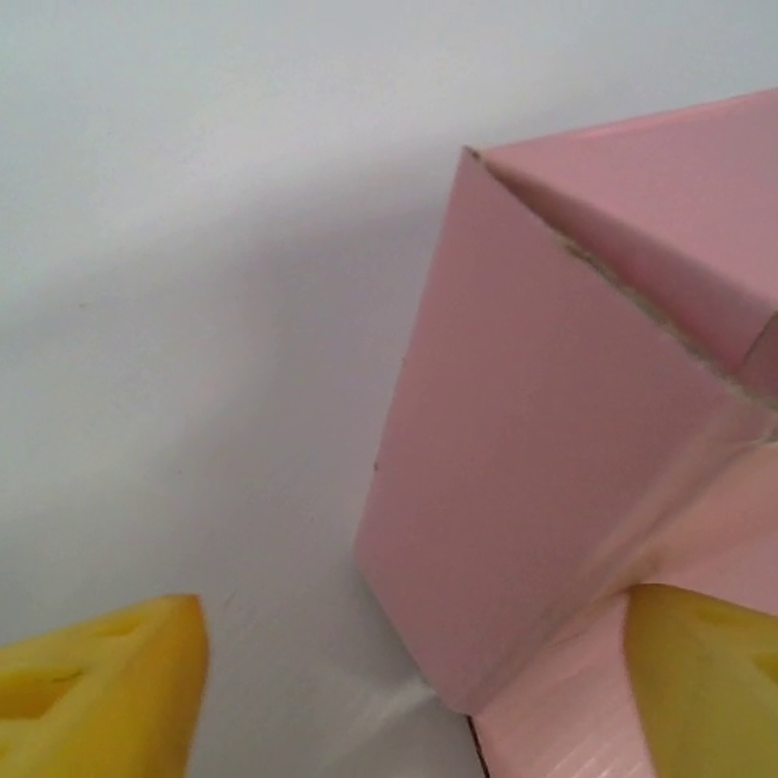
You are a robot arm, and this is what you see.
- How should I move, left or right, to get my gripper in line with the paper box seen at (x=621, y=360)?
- Right
